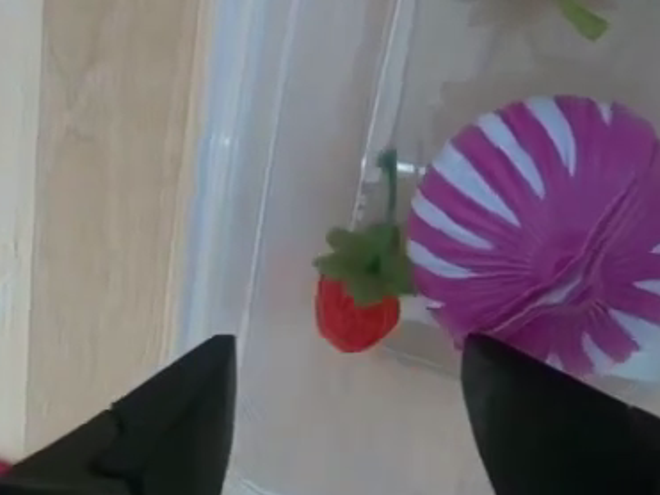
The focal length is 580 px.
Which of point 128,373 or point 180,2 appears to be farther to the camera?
point 128,373

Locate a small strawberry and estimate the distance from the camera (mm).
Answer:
(354, 305), 147 mm

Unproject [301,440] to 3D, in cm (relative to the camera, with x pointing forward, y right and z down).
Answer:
(16.6, -0.9, 5.6)

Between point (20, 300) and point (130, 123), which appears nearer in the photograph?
point (130, 123)

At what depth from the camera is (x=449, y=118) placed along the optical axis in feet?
0.457

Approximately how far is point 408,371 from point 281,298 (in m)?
0.039

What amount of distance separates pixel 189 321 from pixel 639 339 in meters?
0.115

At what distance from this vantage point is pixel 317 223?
0.152 metres

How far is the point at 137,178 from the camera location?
0.531ft

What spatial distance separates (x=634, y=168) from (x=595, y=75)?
43 millimetres

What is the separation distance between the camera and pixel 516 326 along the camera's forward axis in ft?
0.343

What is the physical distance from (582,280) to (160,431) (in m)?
0.073

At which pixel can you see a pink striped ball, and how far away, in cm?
(555,234), 10.0 cm

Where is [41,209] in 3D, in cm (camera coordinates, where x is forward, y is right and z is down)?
(17.1, -8.8, -1.2)

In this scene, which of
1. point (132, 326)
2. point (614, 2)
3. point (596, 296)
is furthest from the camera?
point (132, 326)

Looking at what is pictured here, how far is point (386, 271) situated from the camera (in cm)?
14.6

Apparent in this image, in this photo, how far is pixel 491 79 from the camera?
13.6 cm

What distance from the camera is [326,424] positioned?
0.164 m

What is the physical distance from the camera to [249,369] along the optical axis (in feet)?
0.544
